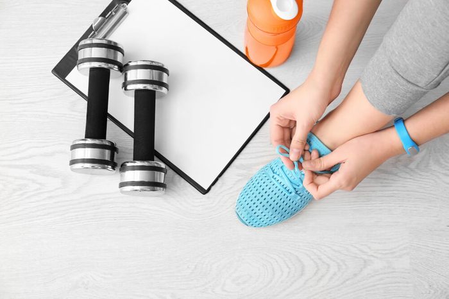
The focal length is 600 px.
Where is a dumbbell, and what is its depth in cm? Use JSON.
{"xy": [97, 106], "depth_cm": 92.6}
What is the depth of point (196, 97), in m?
0.991
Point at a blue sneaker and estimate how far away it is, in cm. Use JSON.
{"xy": [276, 190], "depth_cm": 93.9}
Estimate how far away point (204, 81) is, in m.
0.996
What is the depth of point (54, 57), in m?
0.998
